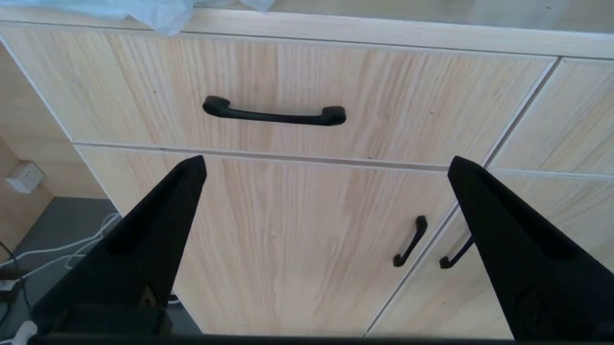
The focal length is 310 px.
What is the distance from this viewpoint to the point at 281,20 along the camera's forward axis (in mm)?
211

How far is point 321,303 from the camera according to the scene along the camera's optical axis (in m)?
0.632

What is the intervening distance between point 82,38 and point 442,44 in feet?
0.855

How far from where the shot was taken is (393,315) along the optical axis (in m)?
0.668

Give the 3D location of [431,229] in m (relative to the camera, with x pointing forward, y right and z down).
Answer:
(0.398, 0.154, 0.060)

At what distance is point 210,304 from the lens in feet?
2.240

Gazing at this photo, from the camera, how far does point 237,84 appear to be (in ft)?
0.826

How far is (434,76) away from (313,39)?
94 mm

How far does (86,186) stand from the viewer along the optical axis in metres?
1.191

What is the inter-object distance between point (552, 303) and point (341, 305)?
1.973 feet

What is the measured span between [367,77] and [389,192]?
0.478 feet

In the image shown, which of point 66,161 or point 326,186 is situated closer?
point 326,186

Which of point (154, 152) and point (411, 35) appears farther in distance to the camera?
point (154, 152)

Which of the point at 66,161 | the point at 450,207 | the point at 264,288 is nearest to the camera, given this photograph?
the point at 450,207

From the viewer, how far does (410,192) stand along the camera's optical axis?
34.4 centimetres

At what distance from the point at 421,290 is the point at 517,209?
0.512m

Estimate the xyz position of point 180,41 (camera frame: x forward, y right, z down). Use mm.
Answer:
(227, -92, -101)

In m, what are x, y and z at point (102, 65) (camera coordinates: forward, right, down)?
(0.248, -0.163, -0.092)

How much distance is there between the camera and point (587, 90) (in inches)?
9.52

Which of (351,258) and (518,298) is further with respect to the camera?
(351,258)

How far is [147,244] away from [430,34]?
0.214 metres

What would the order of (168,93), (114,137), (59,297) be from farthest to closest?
1. (114,137)
2. (168,93)
3. (59,297)

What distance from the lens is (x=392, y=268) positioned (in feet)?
1.606
